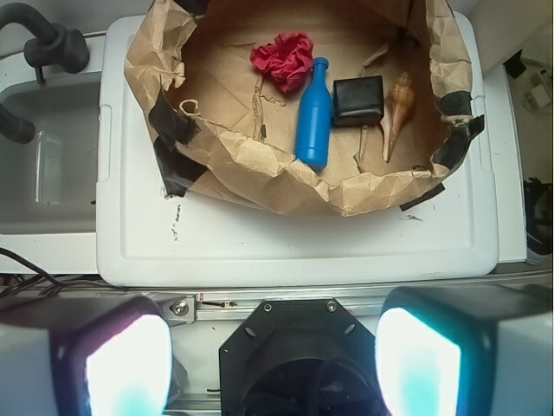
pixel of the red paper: x=285, y=60
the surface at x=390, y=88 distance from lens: 0.284 meters
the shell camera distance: 0.275 meters
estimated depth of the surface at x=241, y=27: 0.299 meters
